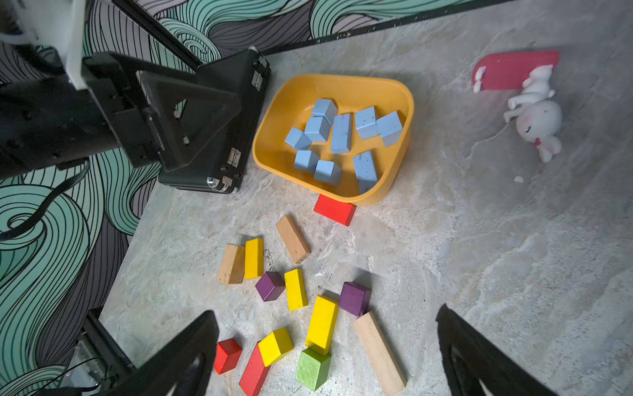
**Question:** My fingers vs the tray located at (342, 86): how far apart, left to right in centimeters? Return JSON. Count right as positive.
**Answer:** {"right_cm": 2.9}

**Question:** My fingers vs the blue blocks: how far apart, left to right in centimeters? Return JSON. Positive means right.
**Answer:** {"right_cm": 2.8}

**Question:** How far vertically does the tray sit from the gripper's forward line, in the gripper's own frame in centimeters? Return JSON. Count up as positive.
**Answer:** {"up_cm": 7.5}

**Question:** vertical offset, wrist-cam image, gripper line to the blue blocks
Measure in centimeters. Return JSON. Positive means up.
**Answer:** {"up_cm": 1.0}

